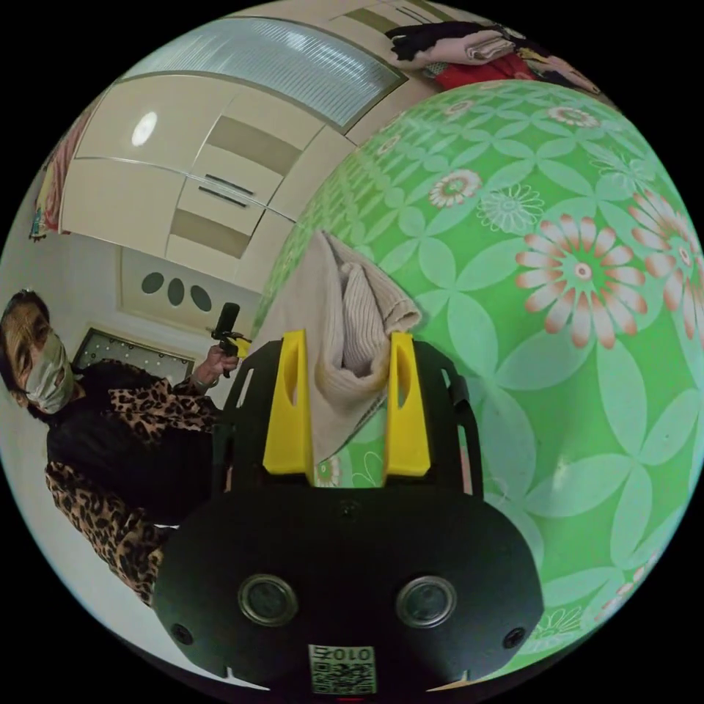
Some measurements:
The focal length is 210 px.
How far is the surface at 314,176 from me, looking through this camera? 76.4 centimeters
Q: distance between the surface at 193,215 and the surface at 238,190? 27.6 centimeters
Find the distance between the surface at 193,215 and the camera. 70.2 centimeters
